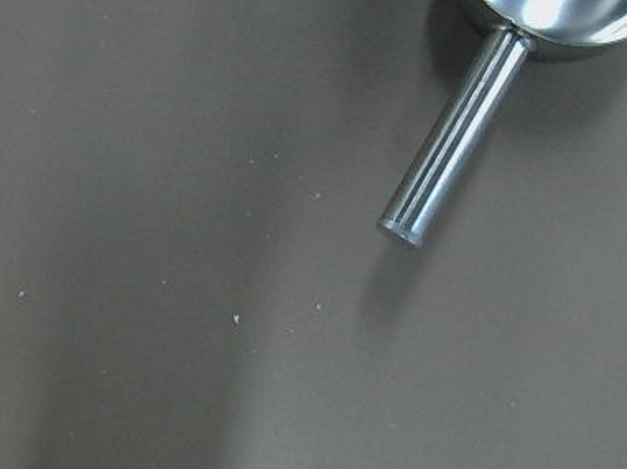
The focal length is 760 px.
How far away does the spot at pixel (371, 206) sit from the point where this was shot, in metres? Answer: Approximately 0.344 metres.
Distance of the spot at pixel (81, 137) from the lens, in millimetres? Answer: Approximately 346 millimetres.
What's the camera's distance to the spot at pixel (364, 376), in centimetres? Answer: Approximately 34.3 centimetres.
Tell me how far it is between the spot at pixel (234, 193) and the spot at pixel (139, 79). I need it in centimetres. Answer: Approximately 6.8 centimetres.
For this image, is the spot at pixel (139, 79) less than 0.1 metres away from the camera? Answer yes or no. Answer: No.
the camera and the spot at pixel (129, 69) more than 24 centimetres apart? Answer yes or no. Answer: Yes.
